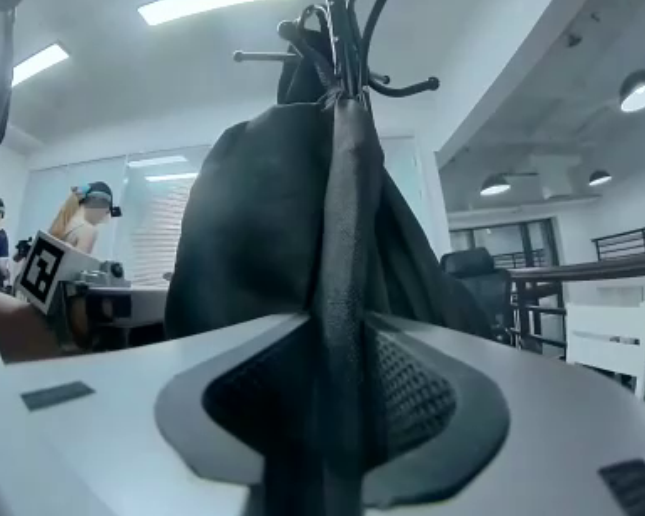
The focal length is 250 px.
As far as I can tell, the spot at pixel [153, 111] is 2.45 metres from the camera.
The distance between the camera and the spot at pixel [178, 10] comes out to 1.13 metres.
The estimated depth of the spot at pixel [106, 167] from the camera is 2.44 metres.
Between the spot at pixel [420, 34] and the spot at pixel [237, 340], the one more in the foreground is the spot at pixel [237, 340].
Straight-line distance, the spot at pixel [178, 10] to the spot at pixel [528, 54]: 2.34 metres.
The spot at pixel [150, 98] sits 2.34 metres from the camera.
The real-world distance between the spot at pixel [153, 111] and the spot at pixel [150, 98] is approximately 0.17 metres.
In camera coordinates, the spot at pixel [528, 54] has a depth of 0.85 metres.
